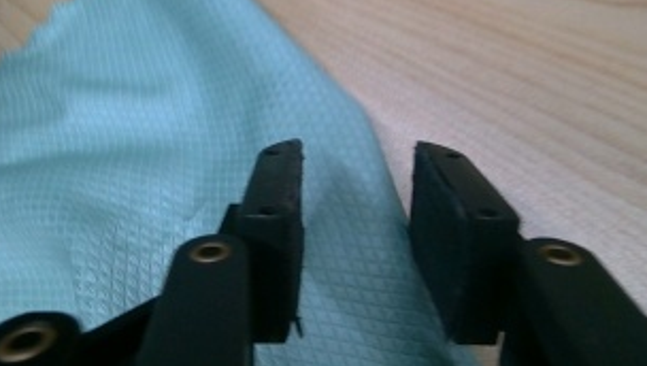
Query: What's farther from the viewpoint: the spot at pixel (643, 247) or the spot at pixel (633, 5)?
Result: The spot at pixel (633, 5).
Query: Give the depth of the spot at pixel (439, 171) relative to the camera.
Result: 8.5 centimeters.
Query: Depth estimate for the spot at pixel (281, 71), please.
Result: 12.4 centimeters.
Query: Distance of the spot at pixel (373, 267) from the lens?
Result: 9.5 centimeters.
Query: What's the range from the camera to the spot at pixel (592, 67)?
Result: 12.8 centimeters.
